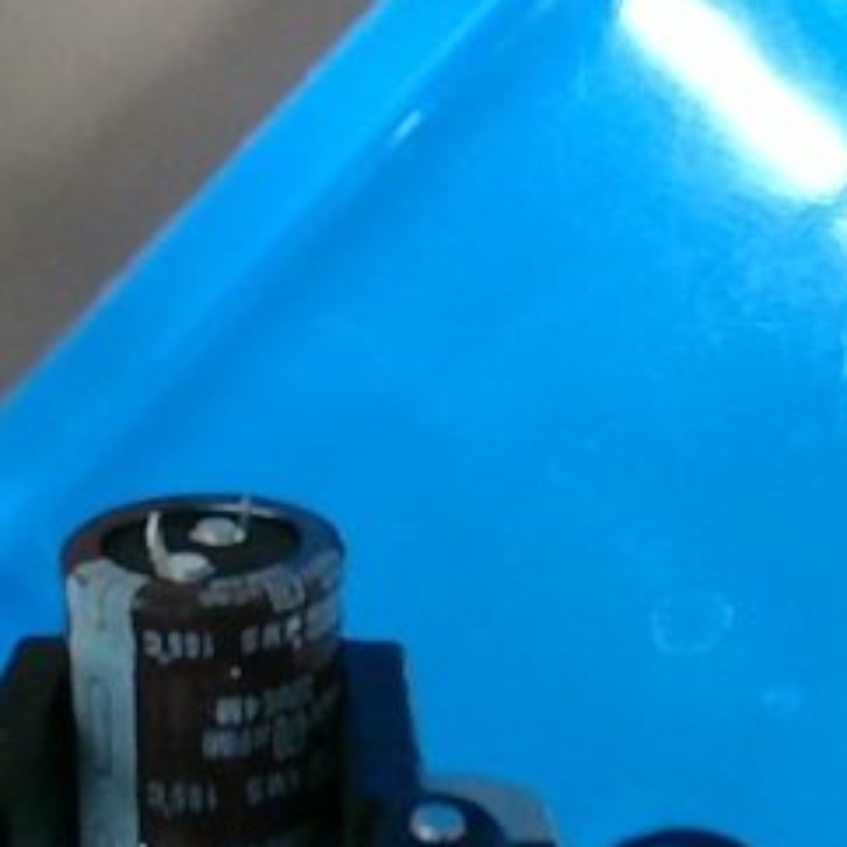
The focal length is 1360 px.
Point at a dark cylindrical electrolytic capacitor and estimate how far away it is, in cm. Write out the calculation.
Position in the image: (204, 596)
Edge pixels: (82, 754), (337, 754)
Size in the image = 337 - 82 = 255 px
True size ≈ 2.7 cm
Distance = focal length × true size / size in the image = 1360 × 2.7 / 255 = 14.4 cm
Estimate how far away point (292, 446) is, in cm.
25.6
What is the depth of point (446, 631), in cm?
27.0
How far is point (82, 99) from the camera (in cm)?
23.7
